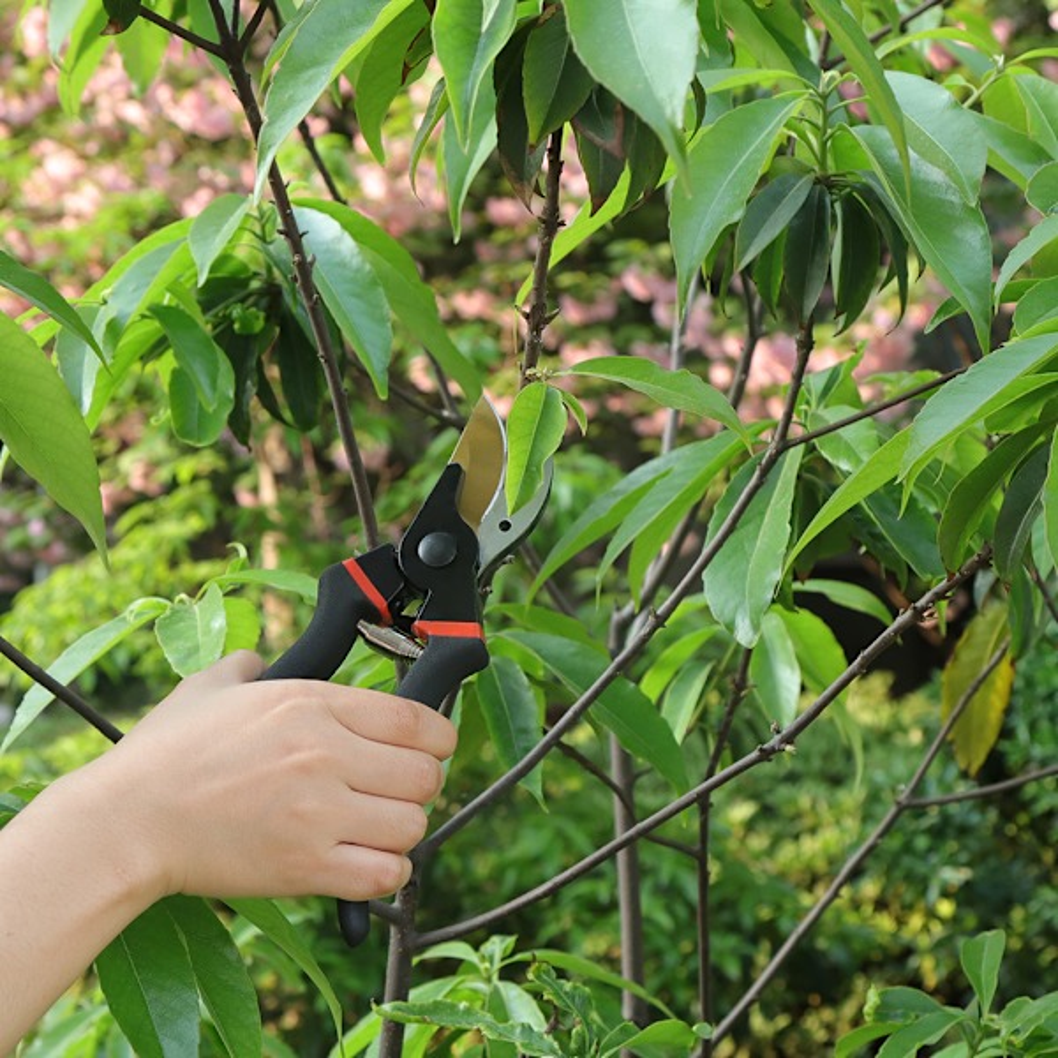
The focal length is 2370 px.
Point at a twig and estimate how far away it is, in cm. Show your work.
Location: (736, 766)
Endpoints: (424, 946), (990, 559)
Apparent size = sqrt((990 - 424)^2 + (946 - 559)^2) = 686 px
True size: about 27.0 cm
Distance from the camera = focal length * true size / apparent size = 2370 * 27.0 / 686 = 93.3 cm
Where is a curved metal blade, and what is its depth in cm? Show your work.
Location: (480, 462)
Endpoints: (473, 529), (485, 397)
Apparent size = sqrt((485 - 473)^2 + (529 - 397)^2) = 133 px
True size: about 5.1 cm
Distance from the camera = focal length * true size / apparent size = 2370 * 5.1 / 133 = 90.9 cm
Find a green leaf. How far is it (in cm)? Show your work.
Location: (937, 224)
Endpoints: (870, 126), (990, 346)
Apparent size = sqrt((990 - 870)^2 + (346 - 126)^2) = 251 px
True size: about 8.9 cm
Distance from the camera = focal length * true size / apparent size = 2370 * 8.9 / 251 = 84.0 cm
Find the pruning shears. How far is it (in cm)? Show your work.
Location: (425, 589)
Endpoints: (341, 928), (499, 420)
Apparent size = sqrt((499 - 341)^2 + (928 - 420)^2) = 532 px
True size: about 19.7 cm
Distance from the camera = focal length * true size / apparent size = 2370 * 19.7 / 532 = 87.8 cm
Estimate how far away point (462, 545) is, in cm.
89.0
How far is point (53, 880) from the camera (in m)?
0.77
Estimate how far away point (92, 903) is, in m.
0.77
